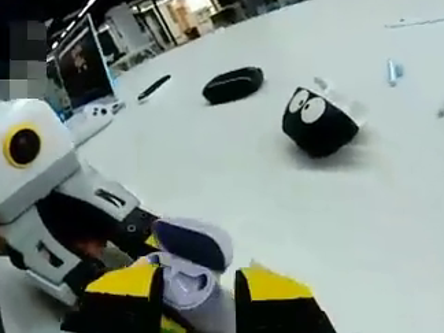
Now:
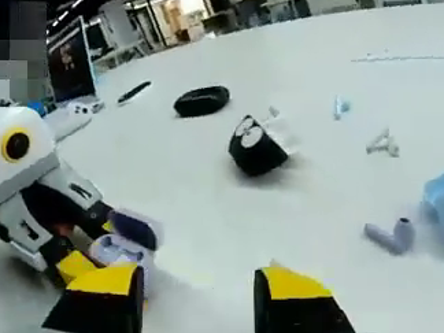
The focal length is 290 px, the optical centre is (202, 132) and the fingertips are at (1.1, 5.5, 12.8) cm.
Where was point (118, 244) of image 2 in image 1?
[170, 264]
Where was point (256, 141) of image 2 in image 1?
[320, 114]
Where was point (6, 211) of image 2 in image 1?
[18, 231]
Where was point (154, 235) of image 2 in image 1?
[220, 250]
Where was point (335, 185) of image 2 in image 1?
[416, 156]
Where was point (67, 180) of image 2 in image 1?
[93, 185]
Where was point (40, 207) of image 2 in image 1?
[60, 222]
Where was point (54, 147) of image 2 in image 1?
[72, 147]
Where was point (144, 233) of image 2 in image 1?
[206, 248]
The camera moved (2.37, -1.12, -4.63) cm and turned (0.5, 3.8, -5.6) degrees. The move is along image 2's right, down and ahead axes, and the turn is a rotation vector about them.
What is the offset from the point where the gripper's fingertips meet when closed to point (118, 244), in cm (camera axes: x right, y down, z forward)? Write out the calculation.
Match in image 1: (170, 264)
Lens distortion: too large to triangulate
Depth by eye ≈ 17.5 cm
Right of the camera ≈ -5.5 cm
Down from the camera ≈ 7.4 cm
Offset = (right, down, depth) − fingertips = (-5.5, 7.4, 17.5) − (1.1, 5.5, 12.8) = (-6.6, 1.9, 4.7) cm
Is that point where the fingertips would close? no
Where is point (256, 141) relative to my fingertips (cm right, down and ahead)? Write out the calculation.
Match in image 1: (320, 114)
Lens distortion: too large to triangulate
Depth by eye ≈ 23.2 cm
Right of the camera = (x − centre x) × depth / focal length = (256 − 202) × 23.2 / 290 = 4.3 cm
Down from the camera = (y − centre y) × depth / focal length = (141 − 132) × 23.2 / 290 = 0.7 cm
Offset = (right, down, depth) − fingertips = (4.3, 0.7, 23.2) − (1.1, 5.5, 12.8) = (3.2, -4.8, 10.4) cm
Is that point where the fingertips would close? no
